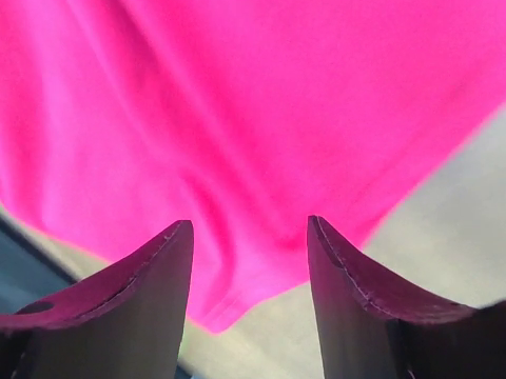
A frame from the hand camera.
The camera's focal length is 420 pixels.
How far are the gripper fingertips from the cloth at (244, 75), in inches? Roughly 3 inches.
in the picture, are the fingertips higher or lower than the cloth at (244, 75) Lower.
